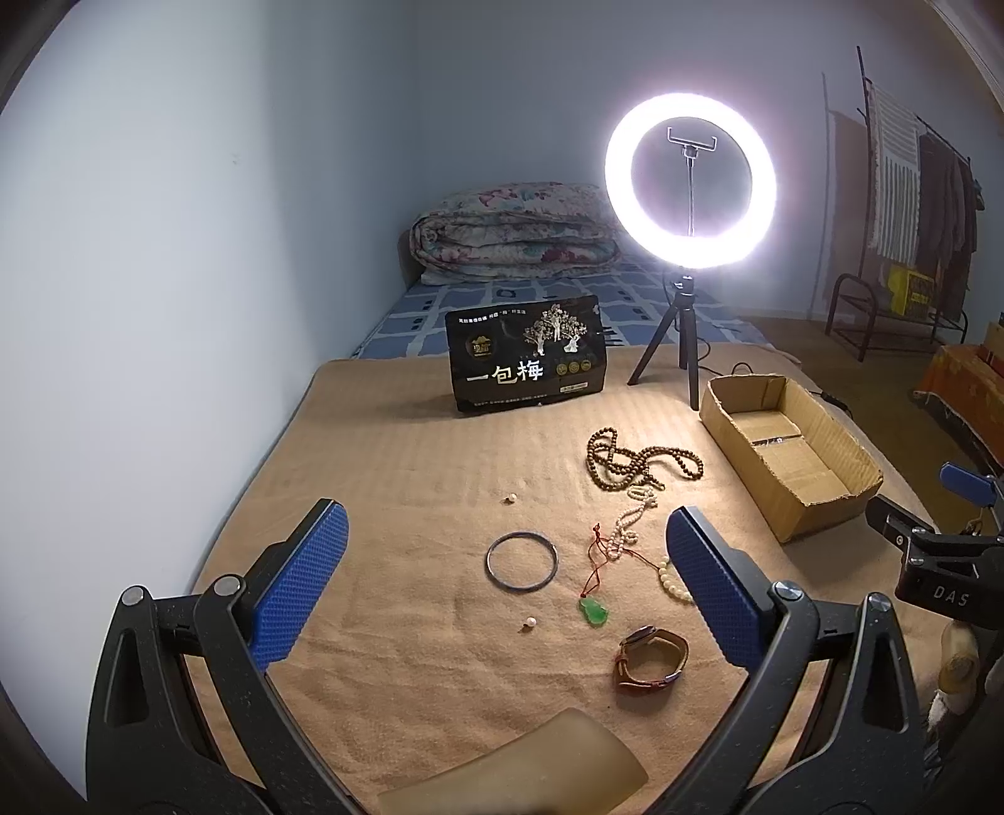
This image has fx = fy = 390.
I'd like to know the width of the black snack bag @ column 507, row 358. I need it in mm. No need to be exact. Digits only.
149
what length is the black snack bag @ column 507, row 358
I need it in mm. No need to be exact. Digits only.
236
Which object lies further away from the lens, the cardboard box @ column 803, row 468 or the brown strap watch @ column 650, row 632?
cardboard box
Give me the direct distance from the cardboard box @ column 803, row 468 to the black snack bag @ column 507, row 358. I need it in mm. No need to be exact. Digits only.
454
